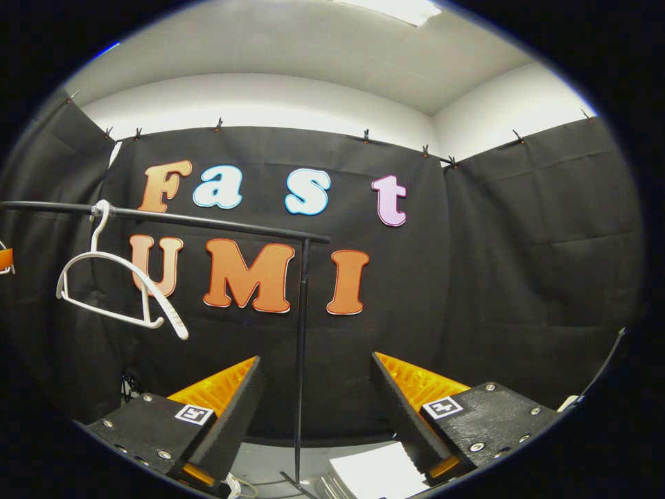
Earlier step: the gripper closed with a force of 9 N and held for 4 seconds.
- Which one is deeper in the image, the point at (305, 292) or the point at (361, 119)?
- The point at (361, 119)
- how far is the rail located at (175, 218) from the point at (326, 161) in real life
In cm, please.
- 95.3 centimetres
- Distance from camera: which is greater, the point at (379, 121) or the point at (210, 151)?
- The point at (379, 121)
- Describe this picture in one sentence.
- A wide-angle view from a gripper shows its two jaws in front of a dark clothes rack, with colourful letters on black cloth behind it.
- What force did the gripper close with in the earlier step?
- 9 N
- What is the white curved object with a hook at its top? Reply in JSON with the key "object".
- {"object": "clothes hanger"}
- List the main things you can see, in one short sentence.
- I can see a white hanger, a black rack, colourful letters, black curtains, clips and two gripper jaws.
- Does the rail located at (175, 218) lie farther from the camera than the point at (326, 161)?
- No
